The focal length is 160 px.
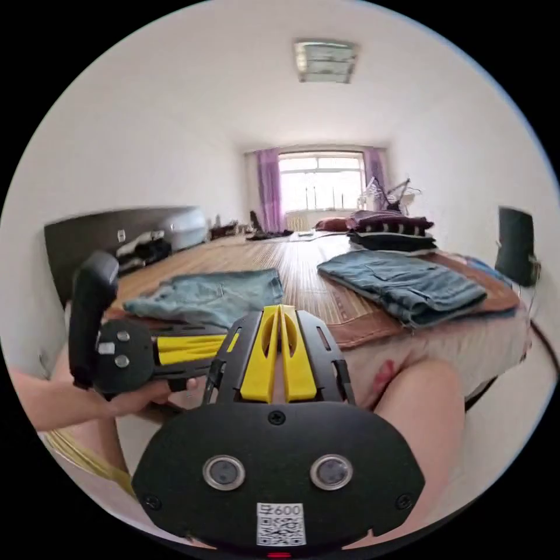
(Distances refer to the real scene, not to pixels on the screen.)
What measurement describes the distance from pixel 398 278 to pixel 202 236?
3.003 metres

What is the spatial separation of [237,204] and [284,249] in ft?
12.346

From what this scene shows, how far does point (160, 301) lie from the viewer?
440 millimetres

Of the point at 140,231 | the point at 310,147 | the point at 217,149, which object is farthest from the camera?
the point at 310,147

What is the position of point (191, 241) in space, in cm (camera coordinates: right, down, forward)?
(-144.1, -71.7, 238.2)

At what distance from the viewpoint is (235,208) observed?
4092 mm

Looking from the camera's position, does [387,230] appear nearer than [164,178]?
Yes

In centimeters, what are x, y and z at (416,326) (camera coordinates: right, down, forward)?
(24.2, 7.3, 22.7)

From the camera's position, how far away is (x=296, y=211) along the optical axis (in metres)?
5.081

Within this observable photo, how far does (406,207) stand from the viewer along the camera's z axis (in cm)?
295.8

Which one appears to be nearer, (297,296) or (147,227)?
(297,296)

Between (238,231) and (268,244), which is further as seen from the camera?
(238,231)

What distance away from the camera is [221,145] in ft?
10.037

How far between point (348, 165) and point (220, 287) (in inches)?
231.64

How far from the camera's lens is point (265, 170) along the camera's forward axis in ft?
14.763

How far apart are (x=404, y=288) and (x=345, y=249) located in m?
0.648

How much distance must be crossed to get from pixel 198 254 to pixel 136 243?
0.599 m

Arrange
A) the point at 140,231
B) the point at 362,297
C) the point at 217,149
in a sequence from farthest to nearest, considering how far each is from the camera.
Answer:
the point at 217,149
the point at 140,231
the point at 362,297

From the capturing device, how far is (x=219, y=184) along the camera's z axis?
3189 millimetres

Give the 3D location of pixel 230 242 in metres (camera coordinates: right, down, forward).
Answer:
(-0.573, -0.493, 1.818)

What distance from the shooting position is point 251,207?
16.497 feet

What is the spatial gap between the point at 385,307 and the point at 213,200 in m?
3.684

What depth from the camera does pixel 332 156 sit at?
4.199 meters
